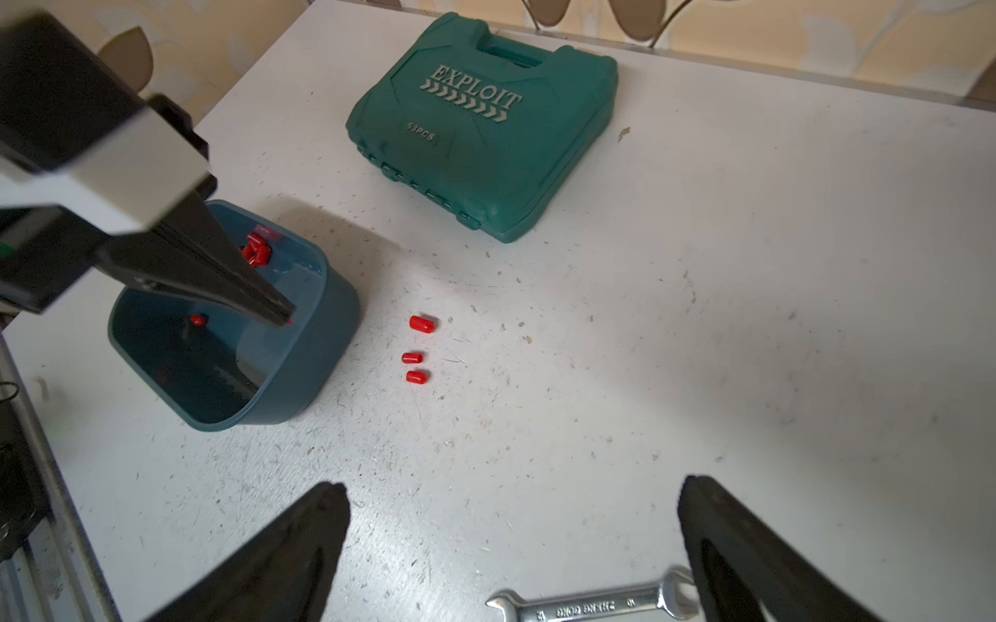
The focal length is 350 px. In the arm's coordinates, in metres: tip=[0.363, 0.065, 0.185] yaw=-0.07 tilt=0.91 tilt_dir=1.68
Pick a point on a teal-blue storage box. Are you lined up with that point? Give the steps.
Teal-blue storage box: at (307, 360)
Where the gripper would land, going straight down: (562, 485)
Offset right in the picture ≈ -0.210 m
Offset up in the picture ≈ 0.089 m
Picture right, in the arm's axes = (cos(yaw), sin(yaw)) = (cos(-0.07), sin(-0.07)) = (0.998, -0.070)
Picture up, in the arm's axes = (-sin(yaw), cos(yaw)) = (0.070, 0.998)
Move = offset right * picture right + offset up * picture up = -0.210 * (0.998, -0.070) + 0.089 * (0.070, 0.998) = (-0.203, 0.104) m
Goal = tip + move = (0.363, 0.065) + (-0.203, 0.104) = (0.160, 0.169) m
Length of the move = sqrt((-0.203)^2 + 0.104^2) = 0.228 m
Lined up (within 0.02 m)? 0.228 >= 0.02, so no
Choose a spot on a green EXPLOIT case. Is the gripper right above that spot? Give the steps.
Green EXPLOIT case: at (485, 124)
Where the gripper would land, going straight down: (562, 485)
Offset right in the picture ≈ -0.050 m
Offset up in the picture ≈ 0.288 m
Picture right, in the arm's axes = (cos(yaw), sin(yaw)) = (cos(-0.07), sin(-0.07)) = (0.998, -0.070)
Picture up, in the arm's axes = (-sin(yaw), cos(yaw)) = (0.070, 0.998)
Move = offset right * picture right + offset up * picture up = -0.050 * (0.998, -0.070) + 0.288 * (0.070, 0.998) = (-0.030, 0.291) m
Goal = tip + move = (0.363, 0.065) + (-0.030, 0.291) = (0.333, 0.356) m
Length of the move = sqrt((-0.030)^2 + 0.291^2) = 0.293 m
Lined up (within 0.02 m)? 0.293 >= 0.02, so no
